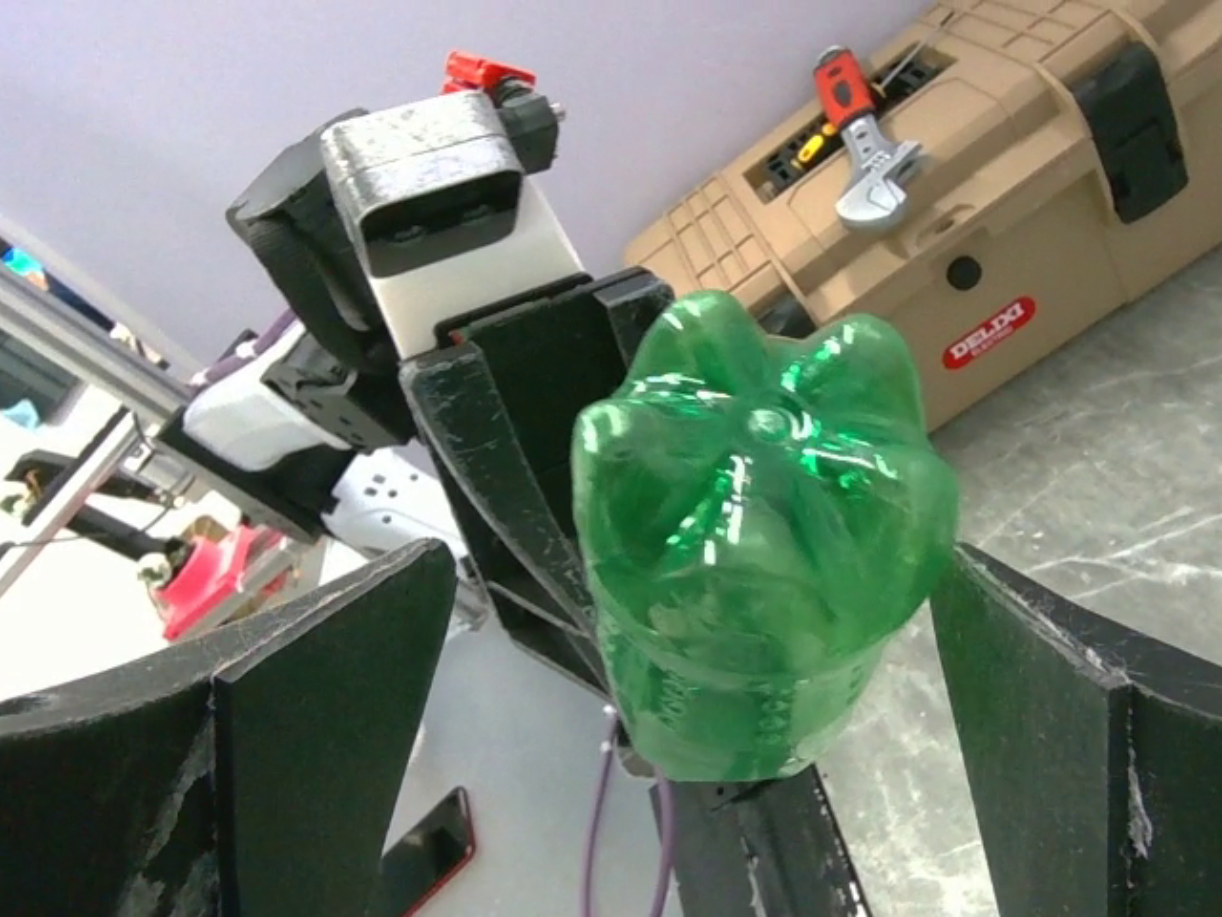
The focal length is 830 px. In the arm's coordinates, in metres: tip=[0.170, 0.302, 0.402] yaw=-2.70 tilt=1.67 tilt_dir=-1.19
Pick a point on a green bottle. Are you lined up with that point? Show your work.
Green bottle: at (760, 476)
Spot straight below the gripper: below the picture
Offset right in the picture: about 0.026 m
Offset up in the picture: about -0.010 m, ignoring height (the point only appears above the landing spot because of the viewpoint)
Picture right, in the arm's axes = (cos(yaw), sin(yaw)) = (cos(-2.70), sin(-2.70)) = (-0.904, -0.427)
Picture up, in the arm's axes = (-sin(yaw), cos(yaw)) = (0.427, -0.904)
Move = offset right * picture right + offset up * picture up = 0.026 * (-0.904, -0.427) + (-0.010) * (0.427, -0.904) = (-0.028, -0.002) m
Target = tip + move = (0.170, 0.302) + (-0.028, -0.002) = (0.142, 0.300) m
Length of the move = sqrt((-0.028)^2 + (-0.002)^2) = 0.028 m
Lined up (within 0.02 m)? 0.028 >= 0.02, so no
